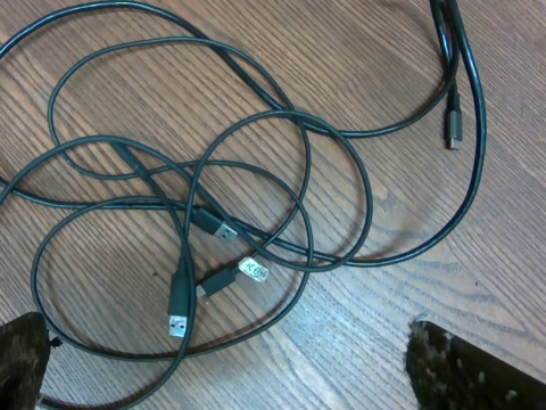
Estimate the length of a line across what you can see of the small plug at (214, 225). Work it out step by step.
Physical size ≈ 3.1 cm
Edge pixels: (194, 212), (233, 238)
Size in pixels = √((233 - 194)² + (238 - 212)²) = 47 px
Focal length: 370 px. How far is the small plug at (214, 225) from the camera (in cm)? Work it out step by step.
Depth = focal length × physical size / size in pixels = 370 × 3.1 / 47 = 24.4 cm
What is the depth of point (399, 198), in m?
0.264
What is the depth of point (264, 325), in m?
0.239
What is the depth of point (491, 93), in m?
0.283
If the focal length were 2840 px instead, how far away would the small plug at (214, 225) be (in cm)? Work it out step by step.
Depth = focal length × physical size / size in pixels = 2840 × 3.1 / 47 = 187.3 cm
